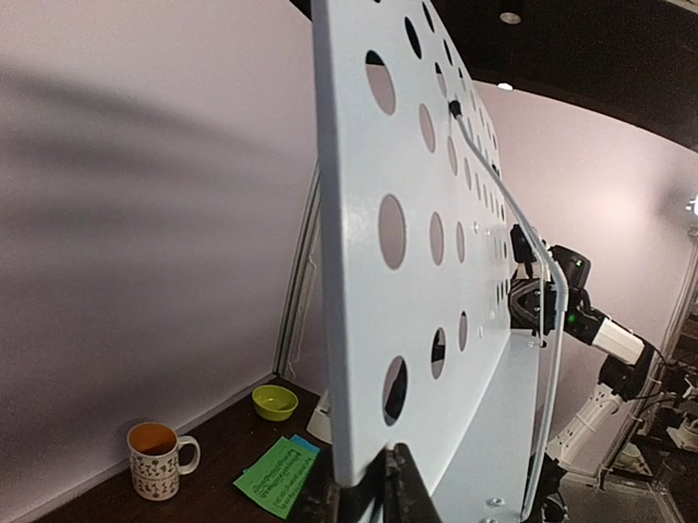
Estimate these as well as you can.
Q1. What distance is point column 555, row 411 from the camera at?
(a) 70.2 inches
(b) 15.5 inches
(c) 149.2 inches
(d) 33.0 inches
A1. d

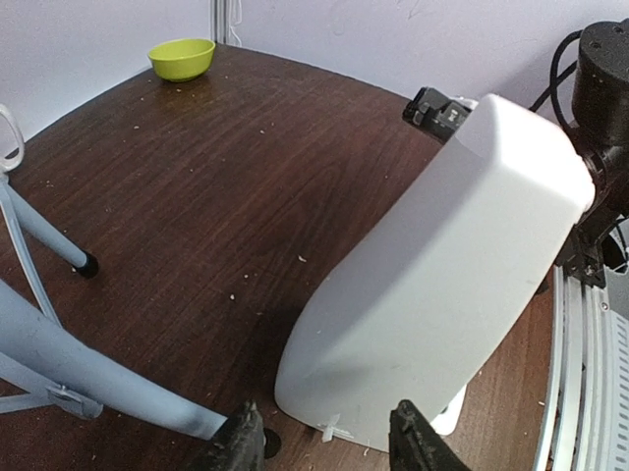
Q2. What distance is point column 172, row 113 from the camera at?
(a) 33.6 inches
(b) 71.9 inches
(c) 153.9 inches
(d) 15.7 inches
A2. d

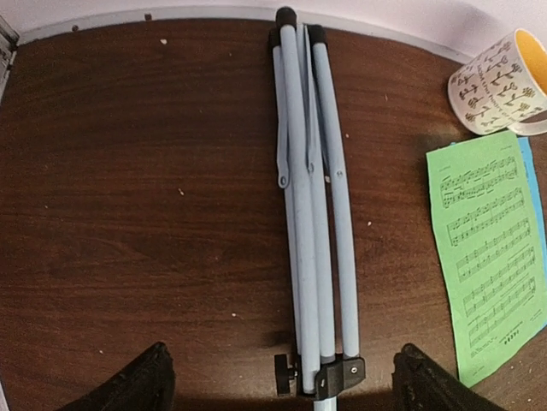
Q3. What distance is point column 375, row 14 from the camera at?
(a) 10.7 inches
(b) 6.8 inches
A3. a

